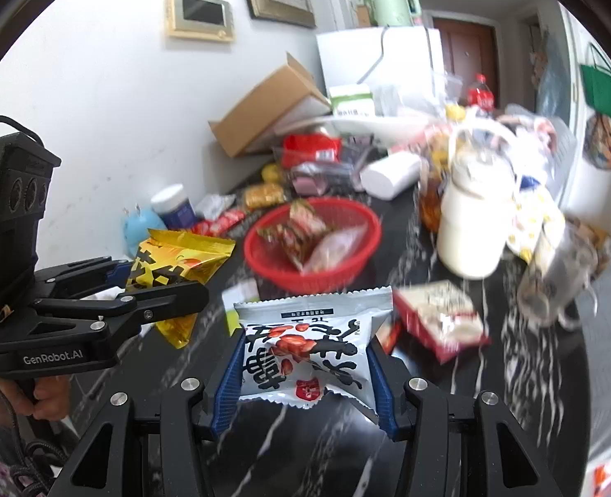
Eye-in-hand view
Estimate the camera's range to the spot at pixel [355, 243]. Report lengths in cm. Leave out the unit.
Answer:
32.1
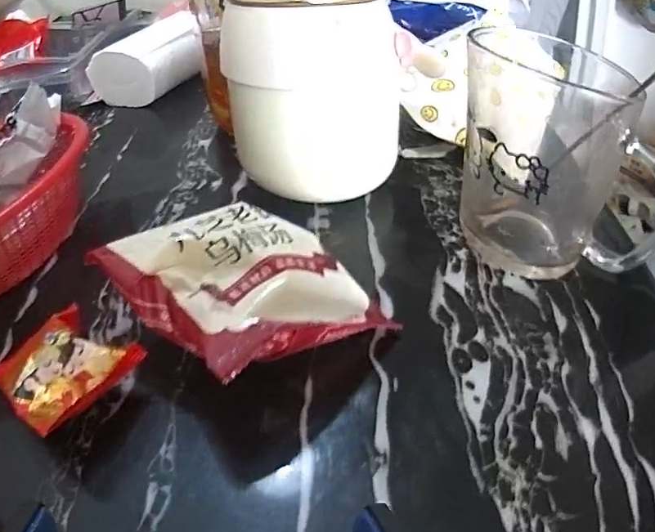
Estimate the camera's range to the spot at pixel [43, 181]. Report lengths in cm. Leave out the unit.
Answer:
21.0
